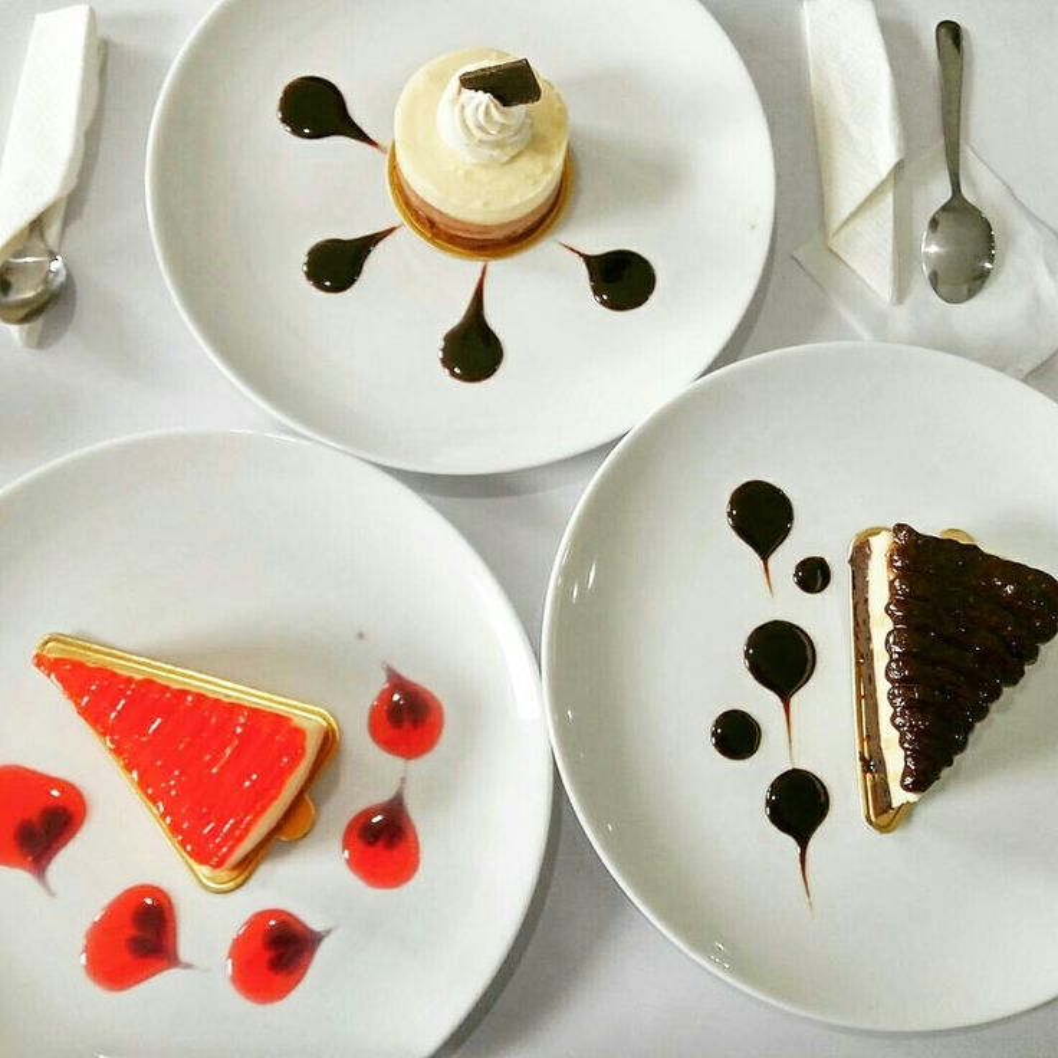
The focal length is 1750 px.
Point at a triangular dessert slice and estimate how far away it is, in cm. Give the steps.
Location: (200, 753)
Edge pixels: (45, 641), (306, 831)
Apparent size = √((306 - 45)² + (831 - 641)²) = 323 px
Actual size ≈ 12.4 cm
Depth = focal length × actual size / apparent size = 1750 × 12.4 / 323 = 67.2 cm
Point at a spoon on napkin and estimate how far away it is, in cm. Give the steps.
Location: (959, 216)
Edge pixels: (948, 20), (959, 302)
Apparent size = √((959 - 948)² + (302 - 20)²) = 282 px
Actual size ≈ 11.8 cm
Depth = focal length × actual size / apparent size = 1750 × 11.8 / 282 = 73.2 cm
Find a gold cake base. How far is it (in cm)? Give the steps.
Location: (475, 246)
Edge pixels: (397, 212), (555, 222)
Apparent size = √((555 - 397)² + (222 - 212)²) = 158 px
Actual size ≈ 6.5 cm
Depth = focal length × actual size / apparent size = 1750 × 6.5 / 158 = 72.0 cm
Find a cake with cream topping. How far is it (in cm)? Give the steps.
Location: (479, 153)
Edge pixels: (477, 48), (480, 255)
Apparent size = √((480 - 477)² + (255 - 48)²) = 207 px
Actual size ≈ 8.3 cm
Depth = focal length × actual size / apparent size = 1750 × 8.3 / 207 = 70.2 cm
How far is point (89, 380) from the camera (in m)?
0.715
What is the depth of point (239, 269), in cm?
70.8
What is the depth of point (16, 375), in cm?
71.3
